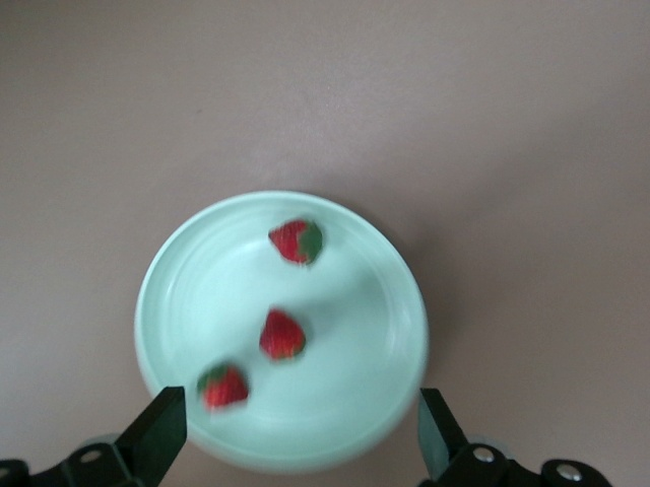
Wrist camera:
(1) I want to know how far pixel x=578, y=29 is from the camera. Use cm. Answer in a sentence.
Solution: Seen from the camera, pixel x=578, y=29 lies at a depth of 24.9cm.
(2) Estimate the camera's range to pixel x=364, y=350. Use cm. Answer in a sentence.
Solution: The image puts pixel x=364, y=350 at a depth of 29.0cm.
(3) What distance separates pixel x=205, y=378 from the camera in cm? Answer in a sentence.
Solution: From where the picture was taken, pixel x=205, y=378 is about 28.2cm away.
